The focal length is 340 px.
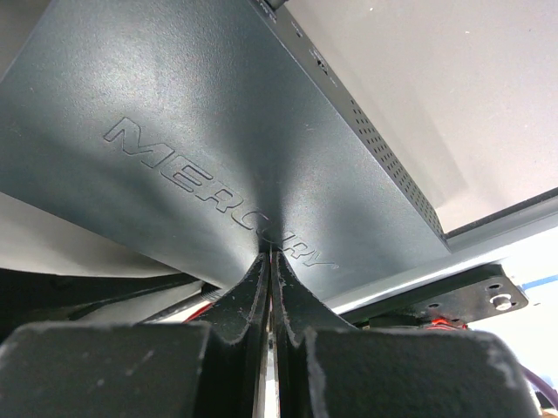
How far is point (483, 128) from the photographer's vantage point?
0.126 m

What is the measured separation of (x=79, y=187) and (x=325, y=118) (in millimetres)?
80

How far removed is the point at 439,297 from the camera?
0.229m

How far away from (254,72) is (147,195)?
58mm

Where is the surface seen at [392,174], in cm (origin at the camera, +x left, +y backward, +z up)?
(-3.8, -11.4, 1.3)

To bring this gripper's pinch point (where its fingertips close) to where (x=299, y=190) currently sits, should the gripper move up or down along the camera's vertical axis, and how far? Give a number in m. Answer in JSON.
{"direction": "up", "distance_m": 0.027}

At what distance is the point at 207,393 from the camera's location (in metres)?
0.032

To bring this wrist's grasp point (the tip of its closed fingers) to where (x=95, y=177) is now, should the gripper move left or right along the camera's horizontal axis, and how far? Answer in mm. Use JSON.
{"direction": "left", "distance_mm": 54}

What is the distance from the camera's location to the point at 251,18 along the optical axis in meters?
0.069

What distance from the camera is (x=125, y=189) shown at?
0.364 feet

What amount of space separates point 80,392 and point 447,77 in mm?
122

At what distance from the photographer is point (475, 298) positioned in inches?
9.16

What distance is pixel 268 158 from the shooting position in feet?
0.334

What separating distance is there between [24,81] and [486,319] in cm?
32.3

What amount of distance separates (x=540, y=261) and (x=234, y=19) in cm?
23.3

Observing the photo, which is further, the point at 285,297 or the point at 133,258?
the point at 133,258

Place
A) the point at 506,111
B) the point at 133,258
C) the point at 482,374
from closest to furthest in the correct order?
the point at 482,374
the point at 506,111
the point at 133,258

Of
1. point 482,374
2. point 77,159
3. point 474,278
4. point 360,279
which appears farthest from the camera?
point 474,278

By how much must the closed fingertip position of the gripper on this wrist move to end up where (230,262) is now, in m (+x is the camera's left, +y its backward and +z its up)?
(0.017, 0.000, -0.002)

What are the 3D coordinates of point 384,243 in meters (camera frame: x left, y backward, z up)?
(-0.043, -0.140, -0.013)

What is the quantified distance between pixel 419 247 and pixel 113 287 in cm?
14.5

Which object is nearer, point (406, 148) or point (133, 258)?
point (406, 148)

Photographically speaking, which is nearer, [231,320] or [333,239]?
[231,320]

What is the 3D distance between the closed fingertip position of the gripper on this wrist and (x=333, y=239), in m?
0.030

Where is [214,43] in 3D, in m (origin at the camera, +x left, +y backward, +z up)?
(0.014, -0.073, 0.037)

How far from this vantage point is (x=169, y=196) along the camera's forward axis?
114 millimetres

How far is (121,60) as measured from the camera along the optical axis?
3.00 inches
